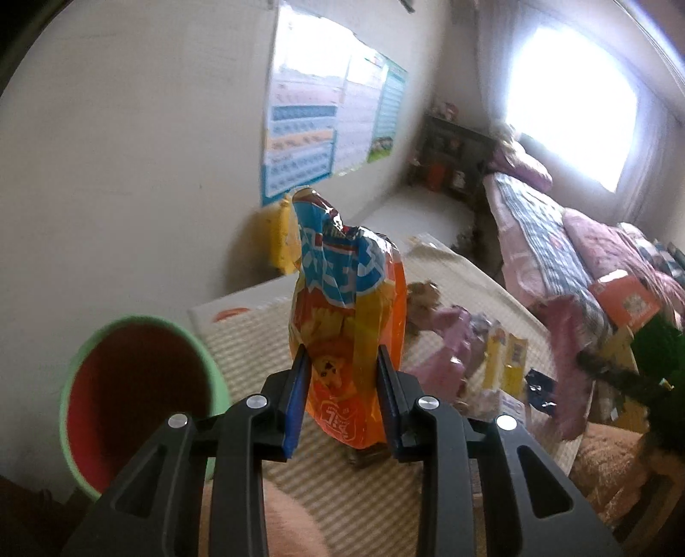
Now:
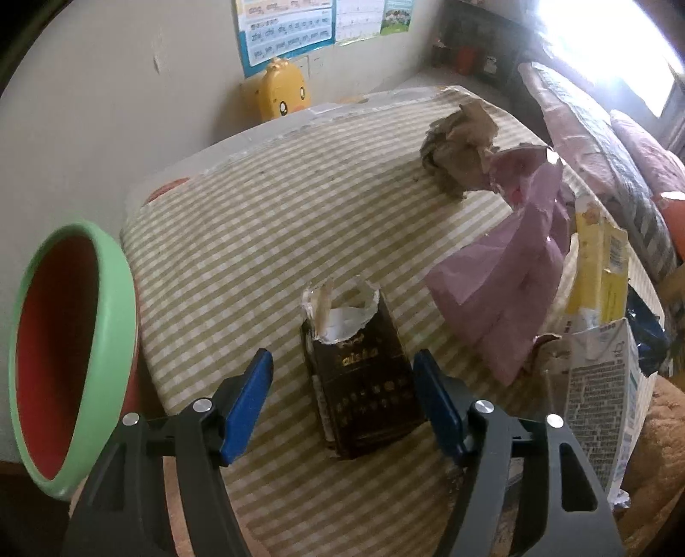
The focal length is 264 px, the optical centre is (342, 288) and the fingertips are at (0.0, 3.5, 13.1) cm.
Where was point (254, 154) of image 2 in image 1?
[291, 300]
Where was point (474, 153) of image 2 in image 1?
[425, 310]
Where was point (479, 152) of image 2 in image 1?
[428, 309]
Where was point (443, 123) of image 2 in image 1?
[408, 292]
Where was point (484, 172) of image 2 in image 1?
[430, 321]
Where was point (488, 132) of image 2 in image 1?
[433, 299]
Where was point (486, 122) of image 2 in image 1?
[432, 294]
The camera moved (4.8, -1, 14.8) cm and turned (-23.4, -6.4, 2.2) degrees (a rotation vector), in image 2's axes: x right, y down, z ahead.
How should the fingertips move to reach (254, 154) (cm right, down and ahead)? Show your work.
Same point in image 1: (291, 300)
Lens distortion: too large to triangulate
Depth ≈ 20.9 cm
Right of the camera ≈ -8.0 cm
Down from the camera ≈ -12.3 cm
Offset = (right, down, depth) - fingertips = (-8.0, -12.3, 20.9) - (0.0, 3.5, 13.1) = (-8.0, -15.8, 7.8) cm
Is that point where the fingertips would close? no
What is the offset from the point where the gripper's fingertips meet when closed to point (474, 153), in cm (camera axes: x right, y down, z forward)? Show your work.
Same point in image 1: (425, 310)
Lens distortion: too large to triangulate
Depth ≈ 15.5 cm
Right of the camera ≈ 9.5 cm
Down from the camera ≈ -9.8 cm
Offset = (right, down, depth) - fingertips = (9.5, -9.8, 15.5) - (0.0, 3.5, 13.1) = (9.5, -13.3, 2.4) cm
Is that point where the fingertips would close? no
